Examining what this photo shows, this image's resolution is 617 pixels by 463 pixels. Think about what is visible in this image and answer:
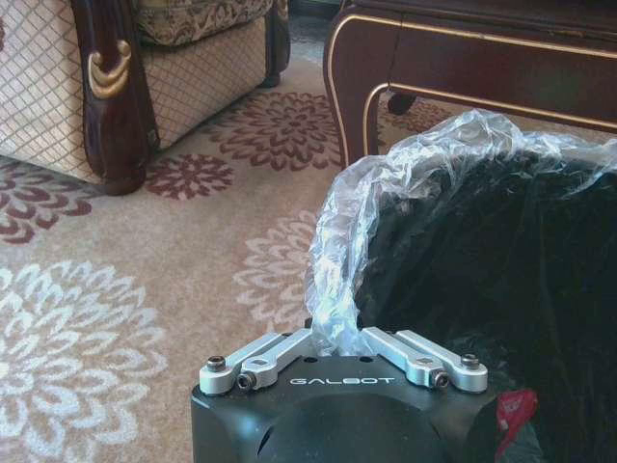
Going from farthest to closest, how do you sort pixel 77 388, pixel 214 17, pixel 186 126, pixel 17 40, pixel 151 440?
pixel 186 126
pixel 214 17
pixel 17 40
pixel 77 388
pixel 151 440

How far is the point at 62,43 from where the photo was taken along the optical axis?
26.08 inches

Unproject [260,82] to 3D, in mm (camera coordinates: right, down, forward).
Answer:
(-178, -562, 1383)

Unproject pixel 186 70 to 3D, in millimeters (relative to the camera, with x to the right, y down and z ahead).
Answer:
(-311, -418, 955)

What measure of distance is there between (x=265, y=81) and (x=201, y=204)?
757 mm

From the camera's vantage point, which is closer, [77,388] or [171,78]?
[77,388]

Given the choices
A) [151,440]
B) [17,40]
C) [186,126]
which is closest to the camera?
[151,440]

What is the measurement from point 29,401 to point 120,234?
35.0 centimetres

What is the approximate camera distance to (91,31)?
26.57 inches

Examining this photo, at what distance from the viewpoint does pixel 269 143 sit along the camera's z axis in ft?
3.697

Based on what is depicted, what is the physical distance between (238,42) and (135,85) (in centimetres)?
46.4

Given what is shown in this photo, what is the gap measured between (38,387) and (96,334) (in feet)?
0.325

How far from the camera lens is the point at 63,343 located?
576 millimetres

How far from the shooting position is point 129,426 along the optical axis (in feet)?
1.610

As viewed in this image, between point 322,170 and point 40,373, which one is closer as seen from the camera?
point 40,373

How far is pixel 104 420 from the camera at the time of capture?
495 mm

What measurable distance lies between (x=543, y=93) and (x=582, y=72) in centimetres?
5.1

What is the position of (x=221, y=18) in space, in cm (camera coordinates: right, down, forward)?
(-21.9, -54.0, 93.6)

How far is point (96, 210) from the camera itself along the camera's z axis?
0.830 metres

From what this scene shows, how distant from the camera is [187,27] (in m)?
0.842

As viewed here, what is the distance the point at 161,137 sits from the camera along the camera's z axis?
0.941m

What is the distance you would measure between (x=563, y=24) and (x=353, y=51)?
0.298 m

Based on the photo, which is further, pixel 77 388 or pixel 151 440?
pixel 77 388
